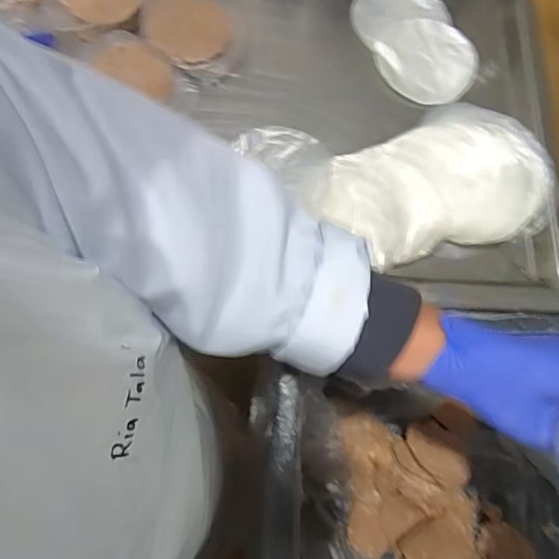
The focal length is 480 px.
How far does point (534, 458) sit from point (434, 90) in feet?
1.672

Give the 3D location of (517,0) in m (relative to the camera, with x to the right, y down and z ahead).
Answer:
(0.342, -0.401, 0.677)

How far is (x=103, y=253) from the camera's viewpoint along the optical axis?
24.9 cm

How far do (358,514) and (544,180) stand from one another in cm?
46.7

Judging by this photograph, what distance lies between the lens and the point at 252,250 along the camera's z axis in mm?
291

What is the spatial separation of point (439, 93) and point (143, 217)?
448 millimetres

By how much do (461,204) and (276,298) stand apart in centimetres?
27.8

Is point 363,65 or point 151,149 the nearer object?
point 151,149

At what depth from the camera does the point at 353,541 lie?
24.33 inches

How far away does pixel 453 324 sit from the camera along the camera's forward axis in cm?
31.9

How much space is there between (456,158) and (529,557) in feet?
1.691

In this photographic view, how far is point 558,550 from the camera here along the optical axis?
62.7 centimetres

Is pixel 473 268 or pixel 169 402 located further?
pixel 473 268

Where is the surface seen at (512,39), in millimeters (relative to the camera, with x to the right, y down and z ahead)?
(350, -362, 711)

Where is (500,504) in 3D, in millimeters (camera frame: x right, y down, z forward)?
(295, 301, 641)

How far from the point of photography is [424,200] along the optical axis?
487 mm

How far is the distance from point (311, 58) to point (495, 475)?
59.9 centimetres

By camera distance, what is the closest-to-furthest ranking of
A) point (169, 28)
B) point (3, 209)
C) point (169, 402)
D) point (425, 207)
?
1. point (3, 209)
2. point (169, 402)
3. point (425, 207)
4. point (169, 28)

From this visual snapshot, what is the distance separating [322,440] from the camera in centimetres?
56.0

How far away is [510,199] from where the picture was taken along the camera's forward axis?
495mm

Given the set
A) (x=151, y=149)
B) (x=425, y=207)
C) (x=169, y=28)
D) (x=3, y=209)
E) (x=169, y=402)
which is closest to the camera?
(x=3, y=209)

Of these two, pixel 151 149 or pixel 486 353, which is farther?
pixel 486 353

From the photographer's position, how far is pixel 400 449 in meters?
0.597
